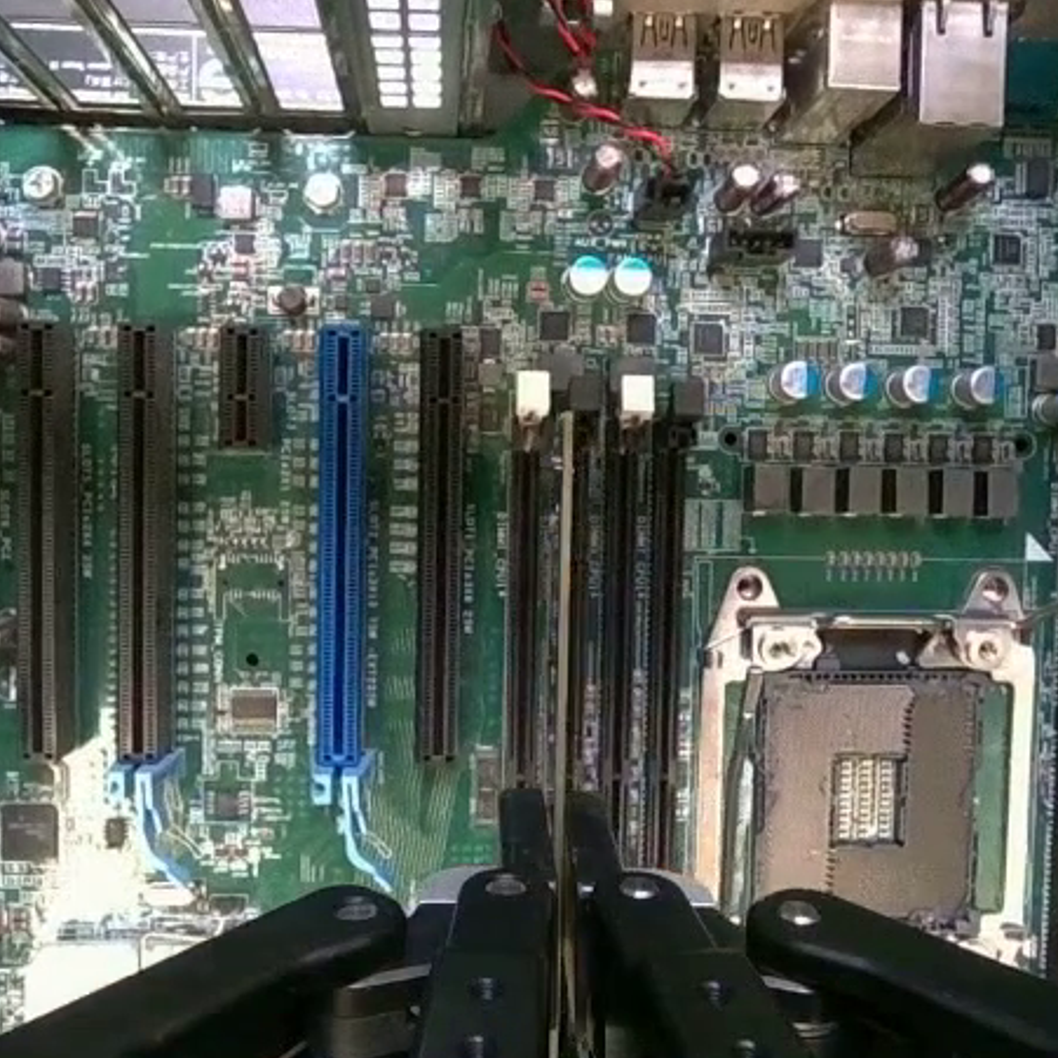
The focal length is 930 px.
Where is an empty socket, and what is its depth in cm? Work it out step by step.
Pixel: (873, 787)
Edge pixels: (765, 786), (971, 798)
Size in the image = sqrt((971 - 765)^2 + (798 - 786)^2) = 206 px
Actual size: about 4.7 cm
Depth = focal length * actual size / size in the image = 930 * 4.7 / 206 = 21.2 cm
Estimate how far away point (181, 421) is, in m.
0.195
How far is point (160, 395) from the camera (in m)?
0.188
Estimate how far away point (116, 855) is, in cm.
19.8
